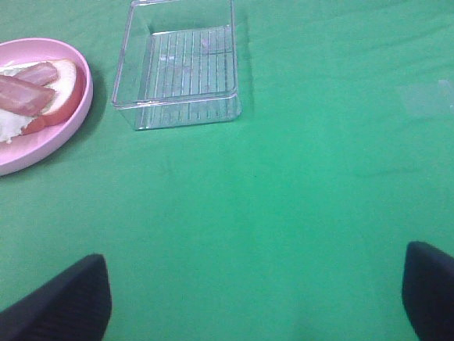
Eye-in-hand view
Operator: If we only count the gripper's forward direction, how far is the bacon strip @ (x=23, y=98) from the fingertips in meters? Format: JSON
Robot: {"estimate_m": 0.342}
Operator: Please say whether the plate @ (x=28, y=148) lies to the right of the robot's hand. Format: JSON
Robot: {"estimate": false}
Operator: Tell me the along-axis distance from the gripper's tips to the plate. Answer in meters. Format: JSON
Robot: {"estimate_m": 0.313}
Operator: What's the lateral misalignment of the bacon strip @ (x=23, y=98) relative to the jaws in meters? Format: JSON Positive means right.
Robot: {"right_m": -0.243}
